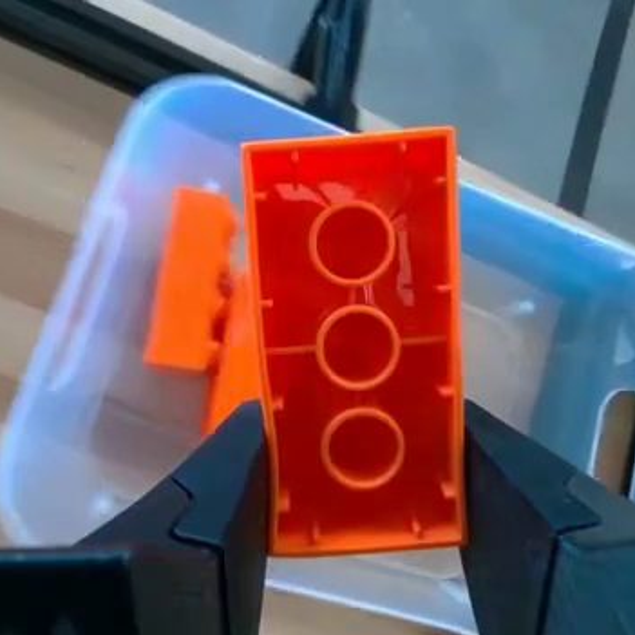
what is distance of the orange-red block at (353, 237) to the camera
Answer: 9.1 centimeters
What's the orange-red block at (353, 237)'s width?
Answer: 3.0 centimeters
